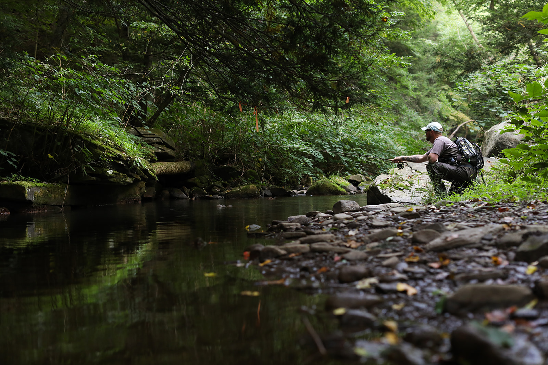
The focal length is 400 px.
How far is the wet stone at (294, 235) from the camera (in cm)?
380.1
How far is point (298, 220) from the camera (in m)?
4.77
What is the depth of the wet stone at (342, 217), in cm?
444.5
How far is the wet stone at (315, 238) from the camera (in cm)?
331.4
